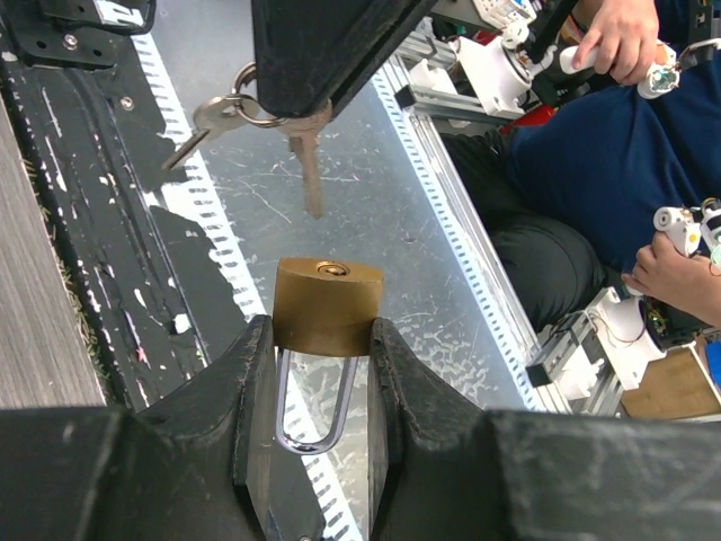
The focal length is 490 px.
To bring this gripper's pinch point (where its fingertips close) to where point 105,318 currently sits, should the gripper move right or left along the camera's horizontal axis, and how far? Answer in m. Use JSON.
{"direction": "left", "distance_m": 0.147}

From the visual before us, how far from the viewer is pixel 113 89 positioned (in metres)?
0.360

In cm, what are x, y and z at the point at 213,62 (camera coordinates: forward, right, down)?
(45.7, -14.1, -19.9)

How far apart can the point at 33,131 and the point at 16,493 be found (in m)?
0.353

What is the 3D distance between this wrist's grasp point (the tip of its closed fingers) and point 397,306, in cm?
37.1

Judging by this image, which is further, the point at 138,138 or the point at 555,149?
the point at 555,149

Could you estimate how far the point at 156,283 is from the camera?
1.077 ft

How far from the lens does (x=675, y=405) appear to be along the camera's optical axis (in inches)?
122.74

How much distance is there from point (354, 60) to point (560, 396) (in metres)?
0.709

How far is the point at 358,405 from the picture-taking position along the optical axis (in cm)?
41.9

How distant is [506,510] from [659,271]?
0.908 meters

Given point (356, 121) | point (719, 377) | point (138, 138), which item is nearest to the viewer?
point (138, 138)

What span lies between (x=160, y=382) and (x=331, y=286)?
0.732ft

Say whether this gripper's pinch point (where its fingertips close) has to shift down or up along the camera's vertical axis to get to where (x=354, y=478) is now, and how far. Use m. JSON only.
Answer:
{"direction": "down", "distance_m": 0.146}

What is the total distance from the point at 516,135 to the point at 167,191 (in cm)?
86.7

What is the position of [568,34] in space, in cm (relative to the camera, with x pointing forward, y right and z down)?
(87.9, 36.3, -41.4)

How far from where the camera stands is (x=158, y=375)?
1.000 ft

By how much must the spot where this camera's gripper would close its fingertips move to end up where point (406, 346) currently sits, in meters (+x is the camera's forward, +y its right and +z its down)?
(-0.032, 0.024, -0.001)

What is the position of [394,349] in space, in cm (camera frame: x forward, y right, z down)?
(11.4, 0.8, 1.8)

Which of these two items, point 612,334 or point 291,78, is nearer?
point 291,78

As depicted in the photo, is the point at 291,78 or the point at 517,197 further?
the point at 517,197

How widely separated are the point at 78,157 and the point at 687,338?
92.3 cm

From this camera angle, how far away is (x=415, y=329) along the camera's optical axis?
1.710 feet

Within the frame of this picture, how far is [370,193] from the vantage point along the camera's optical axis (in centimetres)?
56.2

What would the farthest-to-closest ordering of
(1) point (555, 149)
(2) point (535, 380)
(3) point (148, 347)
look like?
(1) point (555, 149)
(2) point (535, 380)
(3) point (148, 347)

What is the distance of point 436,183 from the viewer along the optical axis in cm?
69.4

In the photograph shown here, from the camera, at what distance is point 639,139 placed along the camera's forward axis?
852 mm
